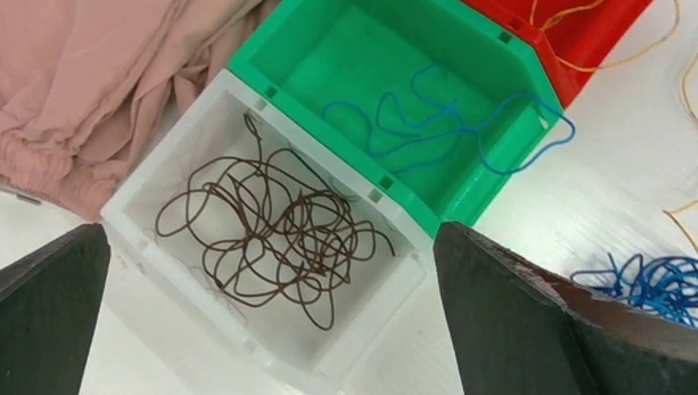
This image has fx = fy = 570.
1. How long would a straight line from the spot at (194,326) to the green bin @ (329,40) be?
0.233 metres
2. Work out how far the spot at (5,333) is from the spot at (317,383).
0.282 metres
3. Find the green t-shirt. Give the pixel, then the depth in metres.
not in the image
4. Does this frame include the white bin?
yes
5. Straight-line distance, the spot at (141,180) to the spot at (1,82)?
0.156 metres
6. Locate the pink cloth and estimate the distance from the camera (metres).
(104,0), 0.380 metres
